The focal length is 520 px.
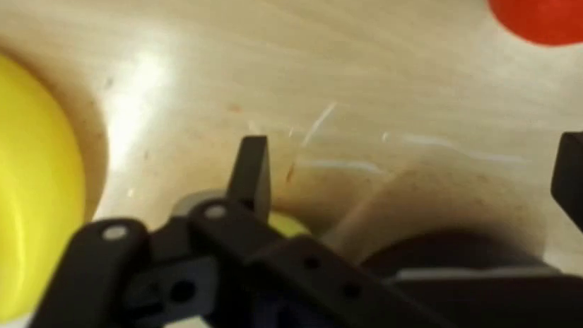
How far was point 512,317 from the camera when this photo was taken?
0.269 ft

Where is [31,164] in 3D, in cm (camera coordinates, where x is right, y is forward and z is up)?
(-9.5, 20.0, 0.0)

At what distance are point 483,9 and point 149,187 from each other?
0.166 m

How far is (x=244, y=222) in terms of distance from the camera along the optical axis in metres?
0.108

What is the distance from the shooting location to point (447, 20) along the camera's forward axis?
18.9cm

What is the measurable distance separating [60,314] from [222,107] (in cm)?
14.3

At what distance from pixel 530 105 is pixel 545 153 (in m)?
0.027

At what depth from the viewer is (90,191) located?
25.1cm

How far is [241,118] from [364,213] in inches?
3.00

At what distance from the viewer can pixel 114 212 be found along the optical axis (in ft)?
0.850

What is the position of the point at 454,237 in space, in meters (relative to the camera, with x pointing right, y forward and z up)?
(0.079, 0.248, -0.036)

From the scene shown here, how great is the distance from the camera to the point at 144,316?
0.341 feet

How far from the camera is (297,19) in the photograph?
0.628ft

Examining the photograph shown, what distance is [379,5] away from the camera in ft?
0.611

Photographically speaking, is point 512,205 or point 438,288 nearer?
point 438,288

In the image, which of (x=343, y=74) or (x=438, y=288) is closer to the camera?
(x=438, y=288)

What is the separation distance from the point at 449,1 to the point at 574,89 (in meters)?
0.066

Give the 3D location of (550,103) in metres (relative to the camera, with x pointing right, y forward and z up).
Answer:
(0.107, 0.204, 0.025)

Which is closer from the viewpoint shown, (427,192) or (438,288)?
(438,288)

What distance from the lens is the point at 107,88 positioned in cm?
21.8

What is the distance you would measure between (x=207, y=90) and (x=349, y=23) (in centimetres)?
6.5
